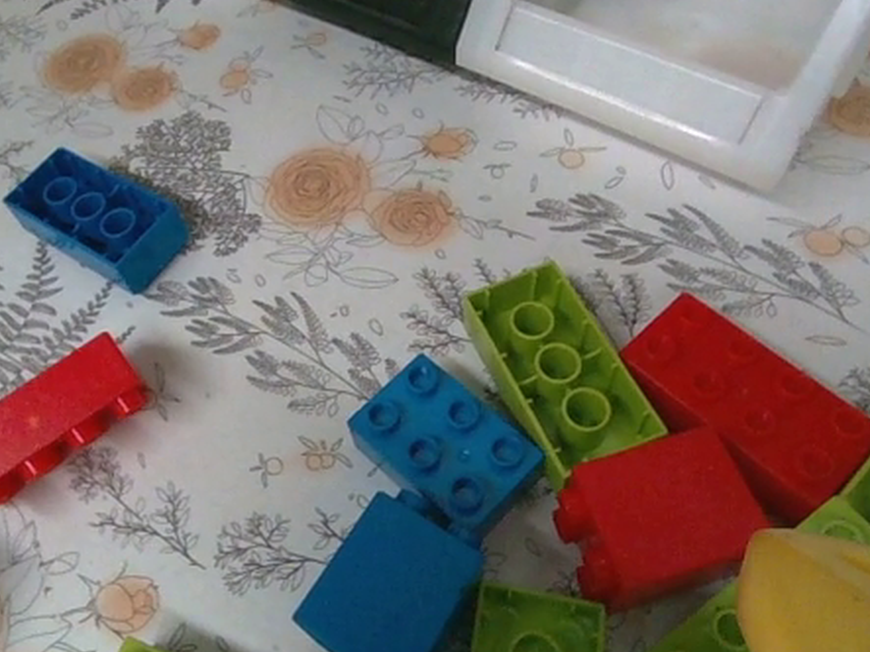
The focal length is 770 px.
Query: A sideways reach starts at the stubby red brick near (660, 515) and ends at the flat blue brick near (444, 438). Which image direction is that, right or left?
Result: Left
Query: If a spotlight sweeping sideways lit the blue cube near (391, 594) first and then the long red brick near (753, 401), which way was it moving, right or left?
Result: Right
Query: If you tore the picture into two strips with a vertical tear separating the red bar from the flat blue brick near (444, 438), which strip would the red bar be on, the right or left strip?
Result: Left
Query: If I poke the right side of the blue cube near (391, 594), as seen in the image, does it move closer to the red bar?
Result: Yes
